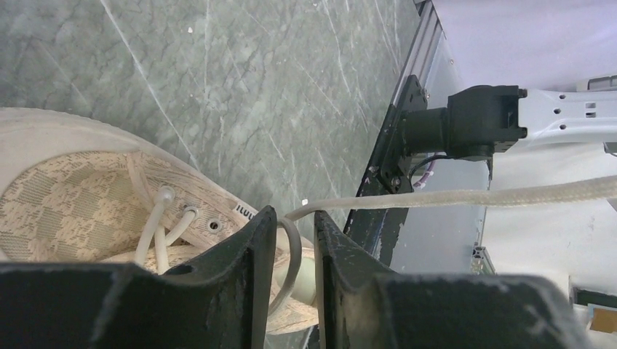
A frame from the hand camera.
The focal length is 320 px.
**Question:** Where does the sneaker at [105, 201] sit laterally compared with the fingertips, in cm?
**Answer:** Left 9.7 centimetres.

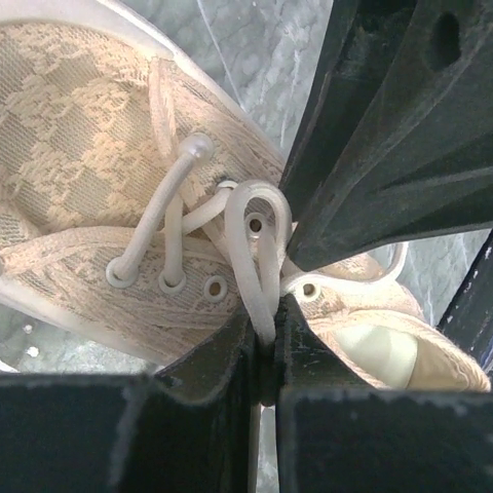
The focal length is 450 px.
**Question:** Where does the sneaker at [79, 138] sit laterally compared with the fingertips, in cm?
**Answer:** Left 5.6 centimetres.

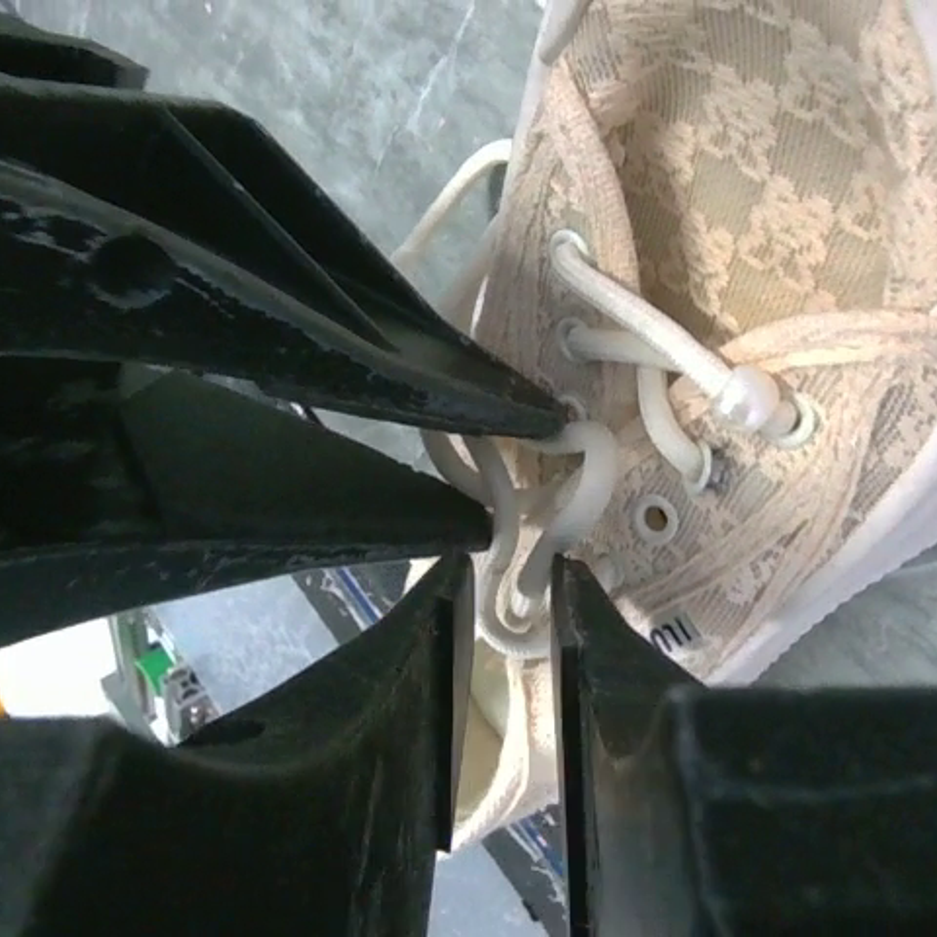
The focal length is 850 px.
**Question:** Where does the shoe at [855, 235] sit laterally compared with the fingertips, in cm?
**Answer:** Right 4.9 centimetres.

